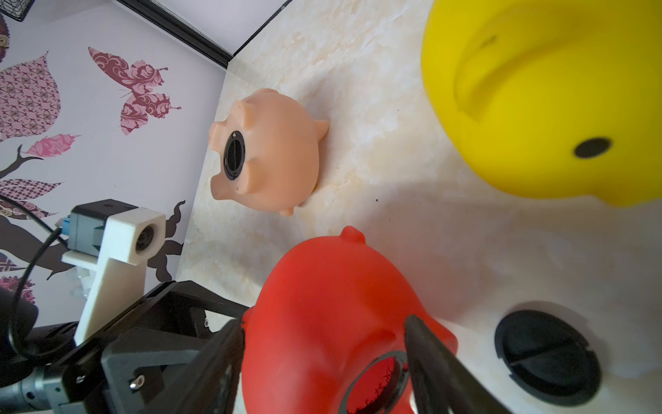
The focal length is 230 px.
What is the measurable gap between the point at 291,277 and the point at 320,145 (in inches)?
7.40

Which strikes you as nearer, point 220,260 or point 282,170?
point 282,170

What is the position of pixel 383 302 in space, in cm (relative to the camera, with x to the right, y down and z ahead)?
(3.1, 4.8, 11.6)

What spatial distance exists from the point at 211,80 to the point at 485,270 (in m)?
0.765

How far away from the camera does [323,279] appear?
12.0cm

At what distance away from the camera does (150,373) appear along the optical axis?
0.507ft

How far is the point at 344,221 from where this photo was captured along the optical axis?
23.2 centimetres

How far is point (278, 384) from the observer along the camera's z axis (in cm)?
10.0

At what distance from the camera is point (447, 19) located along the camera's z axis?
8.7 centimetres

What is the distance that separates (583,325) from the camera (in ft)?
0.367

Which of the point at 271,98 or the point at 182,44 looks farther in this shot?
the point at 182,44

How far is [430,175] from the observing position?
18.0 cm

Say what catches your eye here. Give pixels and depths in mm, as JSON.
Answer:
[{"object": "peach pig", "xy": [276, 154], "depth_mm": 205}, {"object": "red pig", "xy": [322, 304], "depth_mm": 112}, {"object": "yellow pig", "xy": [537, 90], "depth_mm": 70}, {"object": "black plug", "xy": [545, 353], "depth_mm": 114}, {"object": "table", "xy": [358, 90], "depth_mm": 258}]

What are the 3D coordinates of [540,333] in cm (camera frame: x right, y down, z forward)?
(11.1, 6.4, 11.8)

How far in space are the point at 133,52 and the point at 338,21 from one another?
54.1 cm

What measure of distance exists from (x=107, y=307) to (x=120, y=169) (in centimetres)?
51.8

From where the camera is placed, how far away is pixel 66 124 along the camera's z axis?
1.578ft

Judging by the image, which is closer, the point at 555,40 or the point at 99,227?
the point at 555,40
